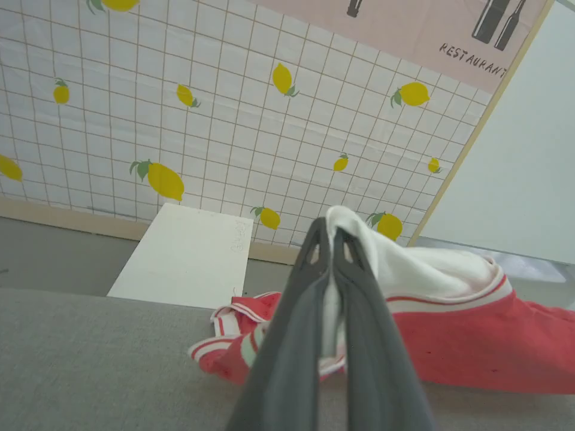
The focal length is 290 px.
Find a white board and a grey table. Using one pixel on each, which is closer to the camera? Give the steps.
White board: at (189, 257), depth ~ 60.7 cm
Grey table: at (57, 359), depth ~ 20.7 cm
Compare the depths: 20.7 < 60.7
Closer to the camera: grey table
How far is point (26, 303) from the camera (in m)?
0.240
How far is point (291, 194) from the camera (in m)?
0.746
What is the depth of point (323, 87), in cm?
61.4
